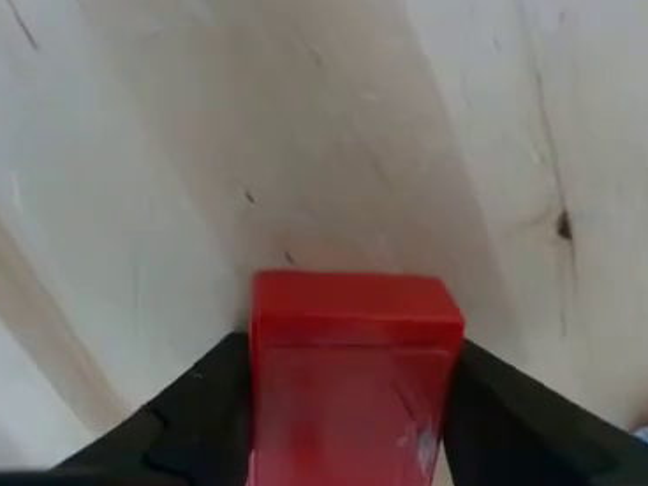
The red block at (353, 407) is at a depth of 8.6 centimeters.
